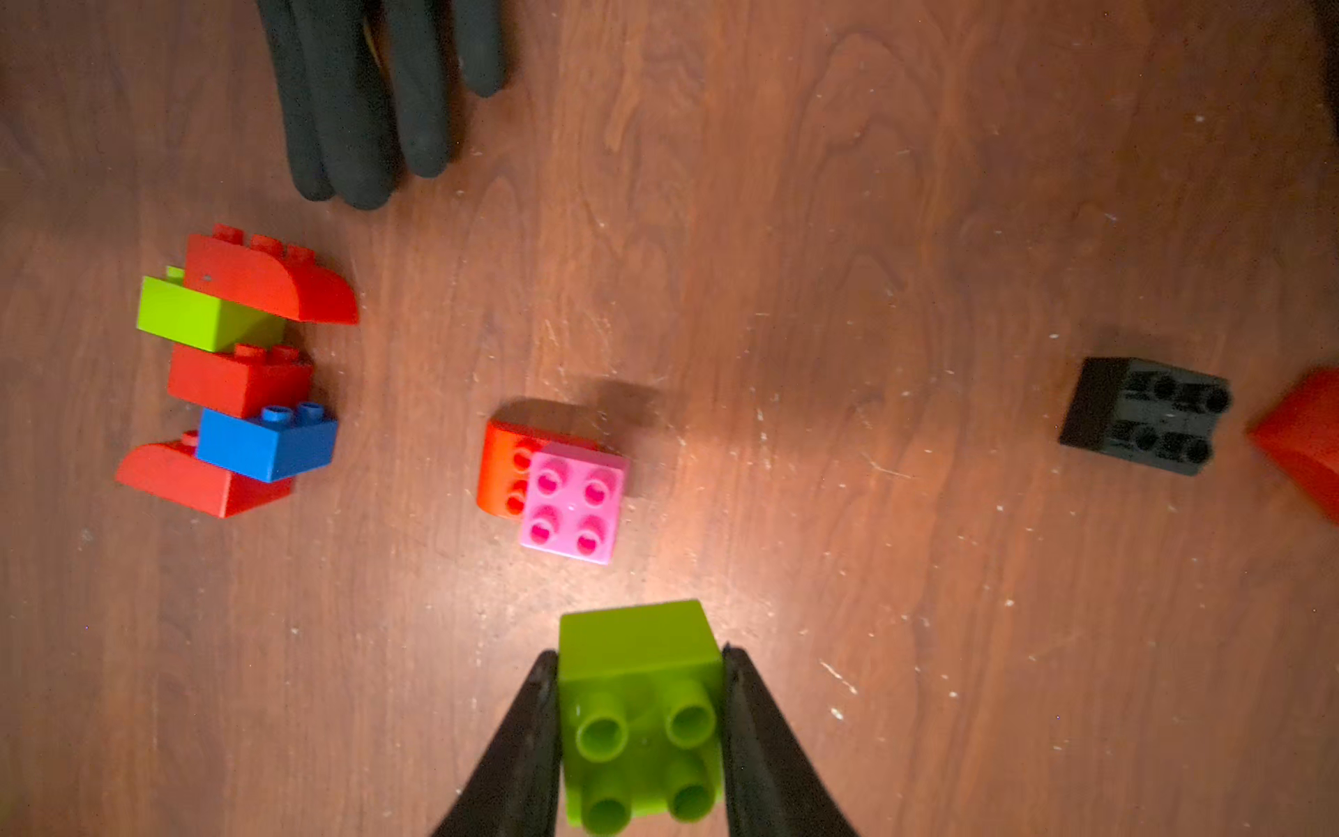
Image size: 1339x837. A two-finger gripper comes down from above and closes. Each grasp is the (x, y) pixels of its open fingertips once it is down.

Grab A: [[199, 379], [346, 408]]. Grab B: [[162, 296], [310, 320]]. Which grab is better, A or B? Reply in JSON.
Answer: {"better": "A", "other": "finger_hits_object"}

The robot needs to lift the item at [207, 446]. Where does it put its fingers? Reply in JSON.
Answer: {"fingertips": [[175, 400], [305, 502]]}

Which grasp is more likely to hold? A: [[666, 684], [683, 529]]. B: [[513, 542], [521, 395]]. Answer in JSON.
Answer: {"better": "B", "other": "misses"}

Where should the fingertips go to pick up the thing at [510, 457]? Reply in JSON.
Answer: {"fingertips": [[563, 574], [572, 390]]}

